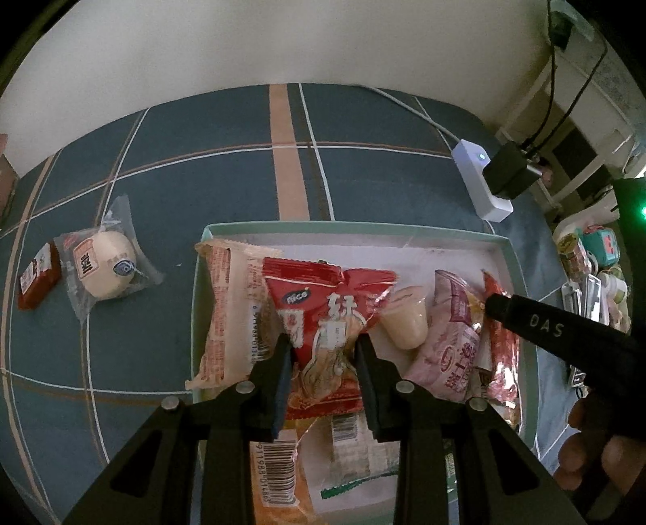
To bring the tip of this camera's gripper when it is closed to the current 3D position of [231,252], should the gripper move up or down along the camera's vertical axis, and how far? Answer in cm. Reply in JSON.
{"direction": "up", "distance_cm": 5.0}

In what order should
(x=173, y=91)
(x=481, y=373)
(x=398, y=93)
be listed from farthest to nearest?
(x=398, y=93), (x=173, y=91), (x=481, y=373)

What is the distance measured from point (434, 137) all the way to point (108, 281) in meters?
0.417

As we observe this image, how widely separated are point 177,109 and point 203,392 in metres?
0.352

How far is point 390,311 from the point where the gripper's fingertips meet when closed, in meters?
0.053

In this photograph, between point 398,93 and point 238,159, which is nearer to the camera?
point 238,159

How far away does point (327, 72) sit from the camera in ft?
0.940

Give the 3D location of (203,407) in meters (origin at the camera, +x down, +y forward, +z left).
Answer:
(0.045, 0.069, 0.041)

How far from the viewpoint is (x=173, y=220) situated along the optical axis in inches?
7.51

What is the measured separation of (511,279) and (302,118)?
305mm

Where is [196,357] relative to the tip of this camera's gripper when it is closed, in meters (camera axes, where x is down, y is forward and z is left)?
(0.014, 0.002, 0.077)

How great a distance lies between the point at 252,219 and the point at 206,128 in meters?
0.154

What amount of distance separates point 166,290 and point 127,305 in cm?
4.2

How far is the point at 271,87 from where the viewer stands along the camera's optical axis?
281mm

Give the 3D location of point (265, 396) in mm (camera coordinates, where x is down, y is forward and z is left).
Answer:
(40, 75, 19)

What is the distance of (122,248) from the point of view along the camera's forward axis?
0.138 m

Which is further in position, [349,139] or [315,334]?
[349,139]

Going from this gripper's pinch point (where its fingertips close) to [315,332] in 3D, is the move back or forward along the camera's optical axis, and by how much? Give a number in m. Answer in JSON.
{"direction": "back", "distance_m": 0.019}

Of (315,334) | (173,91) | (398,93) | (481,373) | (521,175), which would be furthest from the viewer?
(398,93)

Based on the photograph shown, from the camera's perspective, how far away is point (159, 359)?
0.153 meters

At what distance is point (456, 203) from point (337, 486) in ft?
1.005

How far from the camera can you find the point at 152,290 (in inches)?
6.63

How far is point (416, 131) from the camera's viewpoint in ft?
0.954

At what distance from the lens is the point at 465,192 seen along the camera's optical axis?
265 mm

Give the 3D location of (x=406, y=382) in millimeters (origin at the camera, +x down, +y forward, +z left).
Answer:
(37, 79, -30)

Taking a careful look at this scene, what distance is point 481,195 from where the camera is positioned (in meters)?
0.244

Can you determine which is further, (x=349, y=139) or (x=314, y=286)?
(x=349, y=139)
